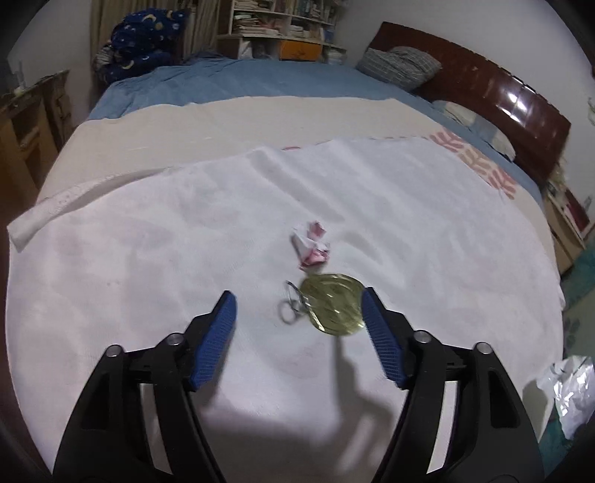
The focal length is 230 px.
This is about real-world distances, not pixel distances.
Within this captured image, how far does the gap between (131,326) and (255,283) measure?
0.09 meters

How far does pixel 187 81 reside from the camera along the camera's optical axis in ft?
1.96

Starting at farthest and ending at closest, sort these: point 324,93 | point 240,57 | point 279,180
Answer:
point 240,57 > point 324,93 > point 279,180

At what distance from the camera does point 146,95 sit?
0.47 metres

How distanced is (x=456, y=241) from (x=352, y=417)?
253 mm

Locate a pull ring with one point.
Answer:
(290, 310)

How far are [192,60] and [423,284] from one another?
1821 mm

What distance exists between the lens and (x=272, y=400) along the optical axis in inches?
3.88

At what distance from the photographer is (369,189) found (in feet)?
0.92

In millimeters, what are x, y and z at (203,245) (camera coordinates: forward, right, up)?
(165, -72, -3)

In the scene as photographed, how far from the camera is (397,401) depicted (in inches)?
4.21

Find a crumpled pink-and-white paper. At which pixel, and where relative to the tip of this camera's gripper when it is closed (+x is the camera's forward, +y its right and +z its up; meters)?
(312, 249), offset (0.057, 0.013, 0.028)

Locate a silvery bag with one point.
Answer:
(573, 386)

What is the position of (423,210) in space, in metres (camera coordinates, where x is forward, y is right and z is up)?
(0.281, 0.173, 0.043)

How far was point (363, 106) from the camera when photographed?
618mm

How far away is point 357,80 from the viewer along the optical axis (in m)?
1.05

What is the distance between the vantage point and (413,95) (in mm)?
1268

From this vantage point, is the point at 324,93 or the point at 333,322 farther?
the point at 324,93

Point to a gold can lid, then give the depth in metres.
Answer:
(333,308), 0.150 metres

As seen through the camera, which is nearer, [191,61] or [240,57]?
[191,61]

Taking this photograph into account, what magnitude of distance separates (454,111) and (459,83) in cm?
37.0

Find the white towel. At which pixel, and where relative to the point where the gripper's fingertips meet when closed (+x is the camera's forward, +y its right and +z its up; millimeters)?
[149,260], offset (10, -106, 21)
